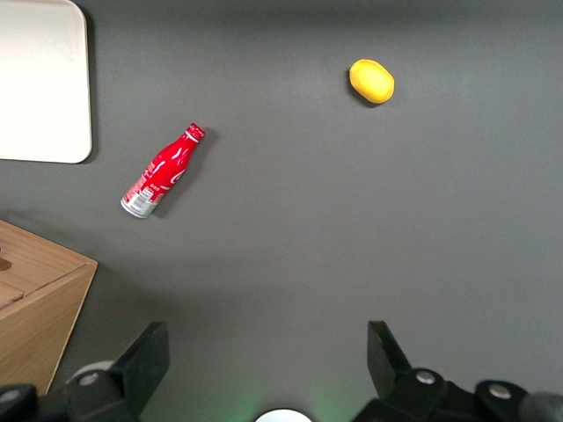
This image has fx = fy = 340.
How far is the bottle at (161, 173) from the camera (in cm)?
59.0
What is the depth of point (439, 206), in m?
0.61
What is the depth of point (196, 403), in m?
0.68
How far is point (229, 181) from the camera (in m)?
0.61
